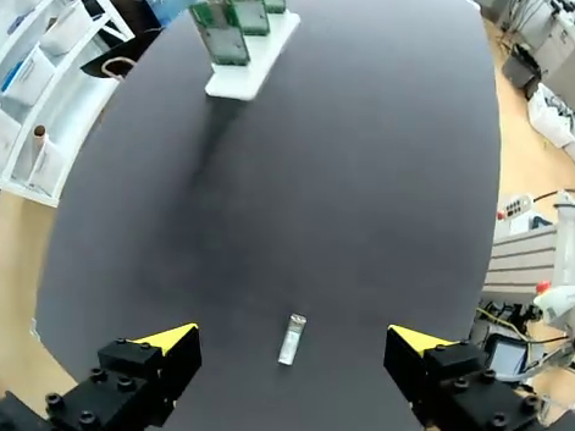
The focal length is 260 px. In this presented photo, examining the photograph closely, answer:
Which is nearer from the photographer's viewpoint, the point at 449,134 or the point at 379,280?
the point at 379,280

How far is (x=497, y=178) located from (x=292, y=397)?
39.9 cm

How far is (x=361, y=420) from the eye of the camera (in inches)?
8.66

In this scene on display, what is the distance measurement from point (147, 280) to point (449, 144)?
1.451ft

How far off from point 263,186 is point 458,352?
10.53 inches

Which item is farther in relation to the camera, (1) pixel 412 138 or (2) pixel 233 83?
(2) pixel 233 83

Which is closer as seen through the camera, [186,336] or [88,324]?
[186,336]

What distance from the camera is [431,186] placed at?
284 mm

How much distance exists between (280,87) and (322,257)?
0.803 feet

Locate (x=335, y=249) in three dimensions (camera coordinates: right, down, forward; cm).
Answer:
(5.2, 3.7, 27.7)

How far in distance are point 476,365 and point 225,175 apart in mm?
308

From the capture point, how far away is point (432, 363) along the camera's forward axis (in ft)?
0.20

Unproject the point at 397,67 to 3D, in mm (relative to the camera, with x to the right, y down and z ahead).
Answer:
(172, -239, 334)

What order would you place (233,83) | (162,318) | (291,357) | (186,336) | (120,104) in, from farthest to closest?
(120,104)
(233,83)
(162,318)
(291,357)
(186,336)

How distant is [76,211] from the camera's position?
1.064ft

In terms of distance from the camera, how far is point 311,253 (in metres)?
0.28

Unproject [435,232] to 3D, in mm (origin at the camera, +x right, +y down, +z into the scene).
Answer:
(176, 18, 270)

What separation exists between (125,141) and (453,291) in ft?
1.70

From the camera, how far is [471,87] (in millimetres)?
317

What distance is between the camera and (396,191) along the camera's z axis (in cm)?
28.7

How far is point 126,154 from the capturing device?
0.34 metres

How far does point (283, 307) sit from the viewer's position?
0.27m

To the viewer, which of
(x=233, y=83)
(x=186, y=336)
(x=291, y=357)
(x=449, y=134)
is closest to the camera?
(x=186, y=336)
